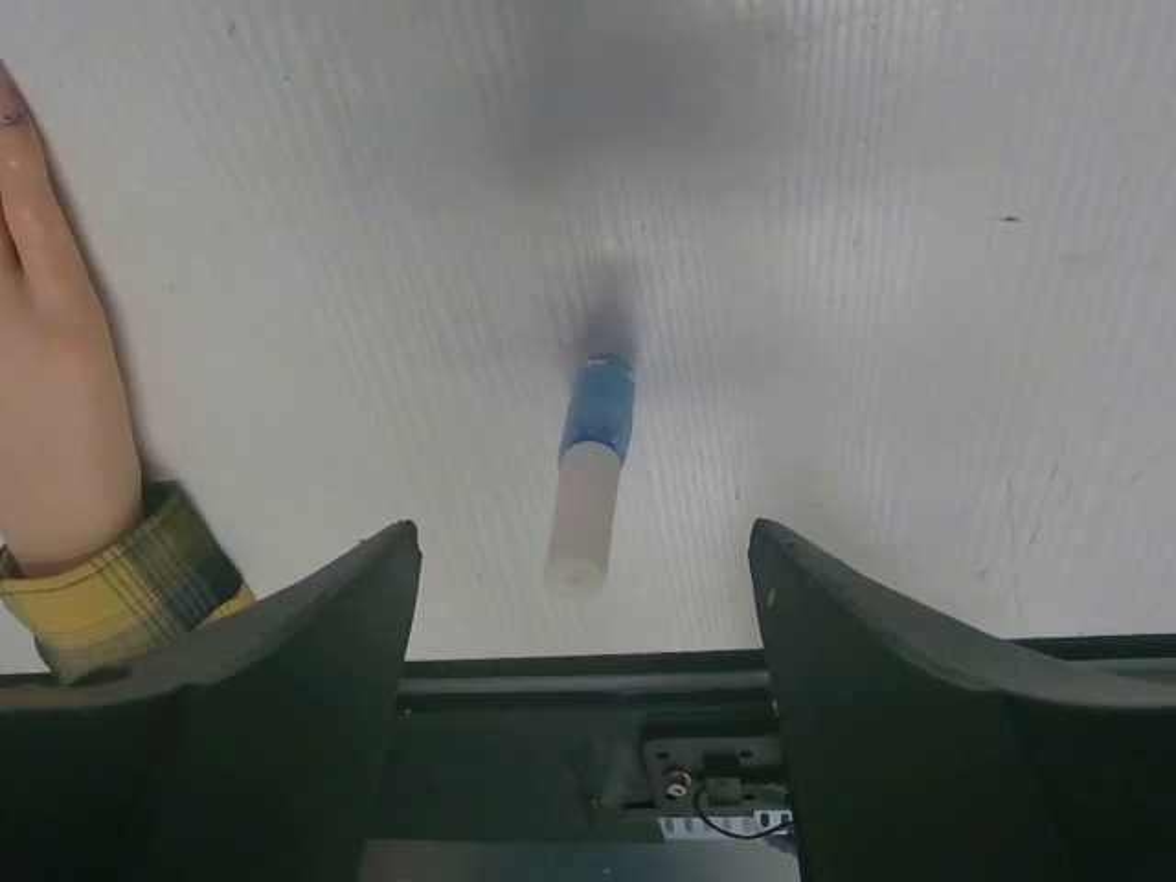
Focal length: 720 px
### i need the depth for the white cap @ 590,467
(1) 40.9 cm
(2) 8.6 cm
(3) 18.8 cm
(3) 18.8 cm

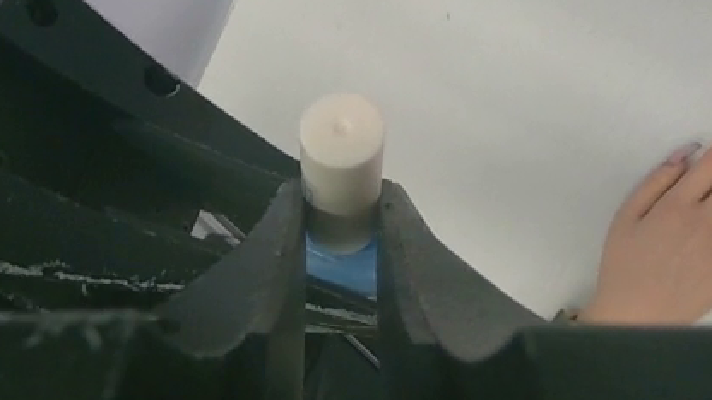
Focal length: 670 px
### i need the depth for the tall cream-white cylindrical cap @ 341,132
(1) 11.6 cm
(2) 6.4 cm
(1) 11.6 cm

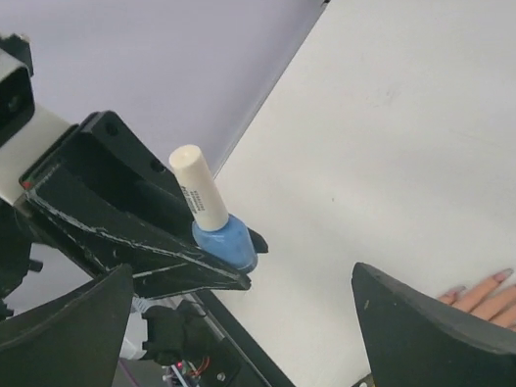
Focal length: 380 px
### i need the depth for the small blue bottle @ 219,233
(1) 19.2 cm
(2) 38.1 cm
(1) 19.2 cm

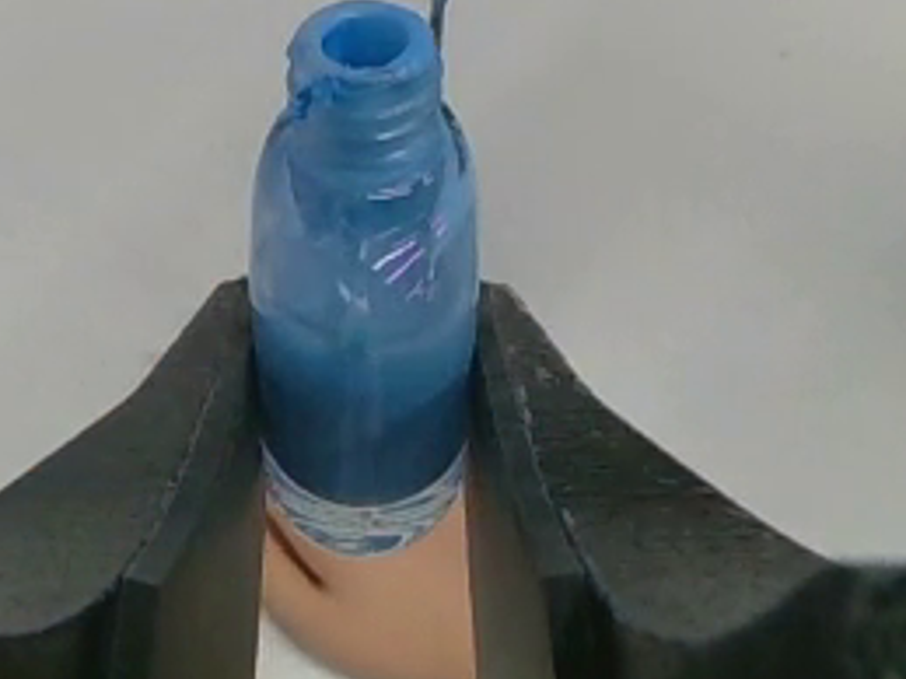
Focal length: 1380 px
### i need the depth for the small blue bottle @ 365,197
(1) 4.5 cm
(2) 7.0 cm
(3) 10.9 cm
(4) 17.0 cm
(3) 10.9 cm

